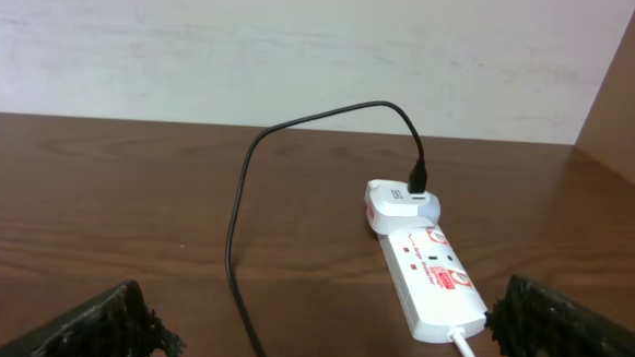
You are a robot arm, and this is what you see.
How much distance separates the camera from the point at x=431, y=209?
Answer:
34.8 cm
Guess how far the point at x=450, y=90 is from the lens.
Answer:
60.9 cm
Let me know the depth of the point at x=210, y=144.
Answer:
54.3 cm
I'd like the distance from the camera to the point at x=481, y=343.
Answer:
27.7 cm
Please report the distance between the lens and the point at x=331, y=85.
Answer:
59.2 cm
